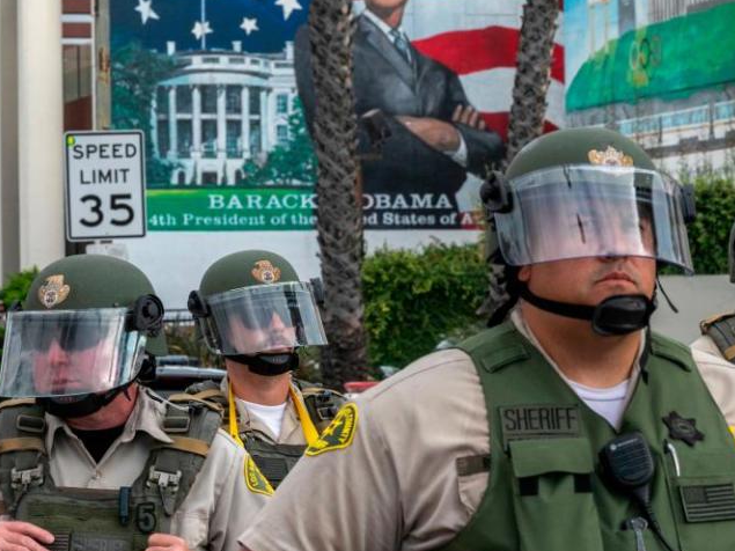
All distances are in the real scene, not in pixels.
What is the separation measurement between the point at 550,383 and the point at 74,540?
1716 millimetres

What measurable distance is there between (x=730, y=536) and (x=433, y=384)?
0.57 m

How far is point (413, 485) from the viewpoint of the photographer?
2.99 metres

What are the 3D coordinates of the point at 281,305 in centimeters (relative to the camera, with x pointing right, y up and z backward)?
(-33, -11, -677)

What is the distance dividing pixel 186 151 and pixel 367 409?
42.6m

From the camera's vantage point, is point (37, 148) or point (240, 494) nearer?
point (240, 494)

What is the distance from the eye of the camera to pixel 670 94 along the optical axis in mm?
35142

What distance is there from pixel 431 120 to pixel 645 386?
43.0m

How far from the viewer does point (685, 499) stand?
3006mm

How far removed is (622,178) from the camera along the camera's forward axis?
10.6ft

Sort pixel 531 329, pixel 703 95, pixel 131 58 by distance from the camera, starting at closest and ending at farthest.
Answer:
pixel 531 329
pixel 703 95
pixel 131 58

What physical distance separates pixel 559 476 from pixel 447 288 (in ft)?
106

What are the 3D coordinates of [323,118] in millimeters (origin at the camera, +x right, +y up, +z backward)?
(-467, 1665, -18626)

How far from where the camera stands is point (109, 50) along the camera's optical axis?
44790 millimetres

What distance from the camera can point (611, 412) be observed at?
10.2 feet

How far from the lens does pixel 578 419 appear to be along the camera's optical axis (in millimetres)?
3052

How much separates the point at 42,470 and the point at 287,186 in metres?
41.7

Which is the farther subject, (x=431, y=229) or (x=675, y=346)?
(x=431, y=229)

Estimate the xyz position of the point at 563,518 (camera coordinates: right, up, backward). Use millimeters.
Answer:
(329, -408, -2933)

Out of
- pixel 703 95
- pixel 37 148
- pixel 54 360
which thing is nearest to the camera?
pixel 54 360

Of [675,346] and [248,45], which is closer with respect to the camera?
[675,346]

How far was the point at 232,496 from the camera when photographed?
4.51m

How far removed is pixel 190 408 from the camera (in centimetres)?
458
